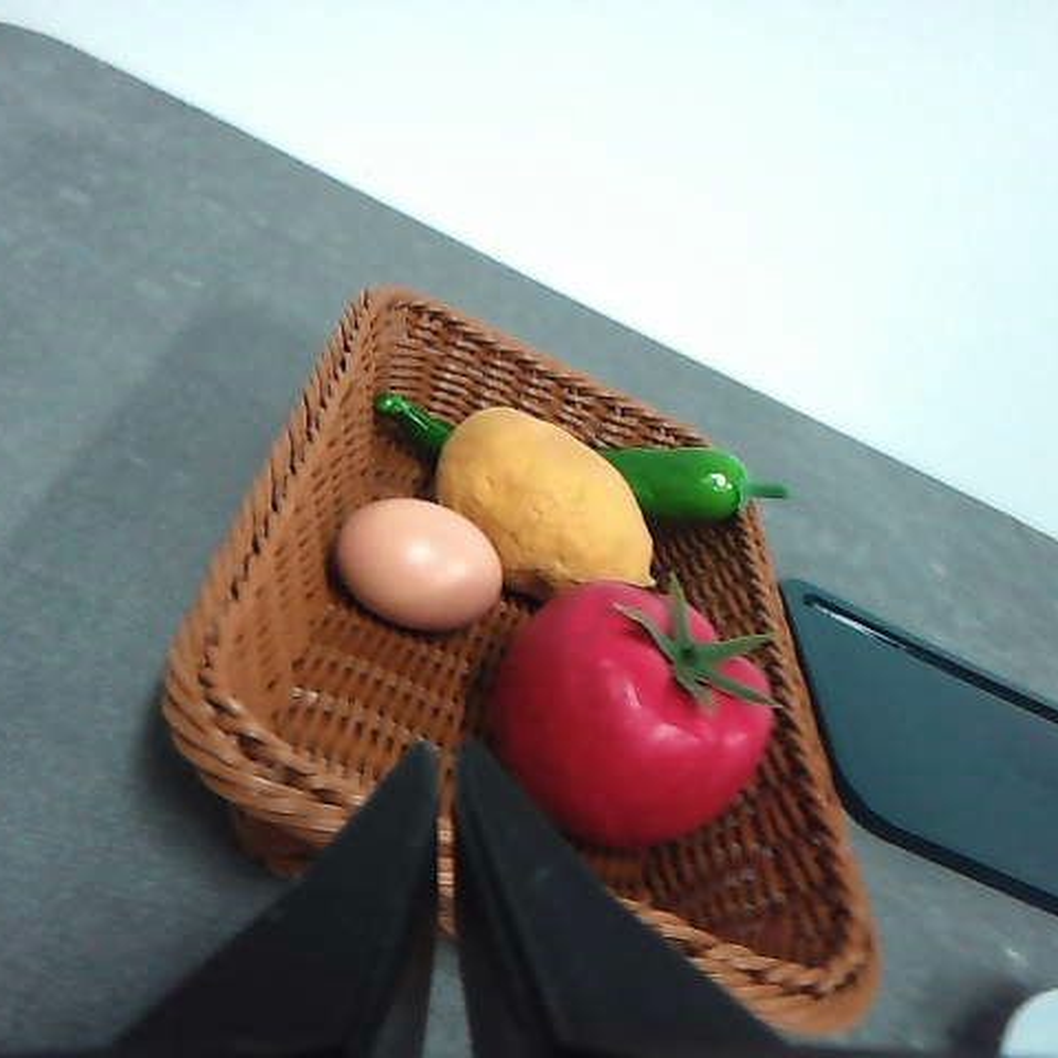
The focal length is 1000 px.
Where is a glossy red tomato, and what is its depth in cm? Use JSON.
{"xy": [629, 710], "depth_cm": 27.4}
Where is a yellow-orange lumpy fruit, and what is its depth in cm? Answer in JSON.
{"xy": [545, 497], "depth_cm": 36.1}
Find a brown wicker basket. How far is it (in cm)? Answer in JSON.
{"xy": [265, 662], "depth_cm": 28.4}
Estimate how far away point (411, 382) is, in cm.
45.1
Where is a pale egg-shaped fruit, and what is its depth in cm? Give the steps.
Pixel: (415, 565)
Edges: (338, 536), (499, 596)
Apparent size = √((499 - 338)² + (596 - 536)²) = 172 px
Physical size ≈ 5.9 cm
Depth = focal length · physical size / apparent size = 1000 · 5.9 / 172 = 34.3 cm
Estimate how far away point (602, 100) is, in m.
0.667
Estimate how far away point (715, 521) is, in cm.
43.8
